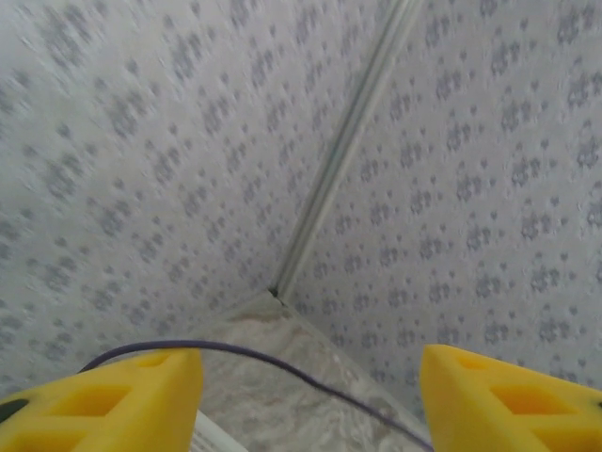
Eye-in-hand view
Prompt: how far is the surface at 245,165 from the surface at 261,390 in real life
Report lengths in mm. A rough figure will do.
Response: 391

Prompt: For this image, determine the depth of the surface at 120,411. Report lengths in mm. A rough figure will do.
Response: 62

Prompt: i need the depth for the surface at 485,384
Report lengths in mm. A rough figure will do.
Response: 70

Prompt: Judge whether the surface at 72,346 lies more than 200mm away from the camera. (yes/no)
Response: yes

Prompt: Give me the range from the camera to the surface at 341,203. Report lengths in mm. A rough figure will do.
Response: 769

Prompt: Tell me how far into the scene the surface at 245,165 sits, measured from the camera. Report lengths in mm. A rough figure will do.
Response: 564

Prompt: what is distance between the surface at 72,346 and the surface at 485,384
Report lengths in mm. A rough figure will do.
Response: 575

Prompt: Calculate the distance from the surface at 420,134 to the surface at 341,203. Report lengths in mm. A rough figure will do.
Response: 212

